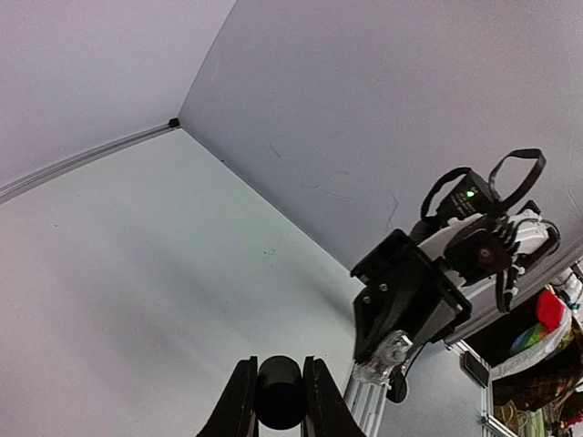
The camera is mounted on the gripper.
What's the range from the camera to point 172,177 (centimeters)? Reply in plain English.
Close to 67.9 centimetres.
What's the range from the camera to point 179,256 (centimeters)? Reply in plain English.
Close to 55.2 centimetres.
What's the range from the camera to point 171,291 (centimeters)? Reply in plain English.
Close to 49.5 centimetres.
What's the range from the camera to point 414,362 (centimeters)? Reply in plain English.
Close to 68.1 centimetres.
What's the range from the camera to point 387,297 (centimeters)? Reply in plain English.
Close to 21.5 centimetres.
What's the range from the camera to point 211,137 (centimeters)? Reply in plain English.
Close to 84.3 centimetres.
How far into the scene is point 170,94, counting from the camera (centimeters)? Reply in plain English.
I'd estimate 73.7 centimetres.
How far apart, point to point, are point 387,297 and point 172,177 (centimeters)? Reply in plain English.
Estimated: 58.8 centimetres.
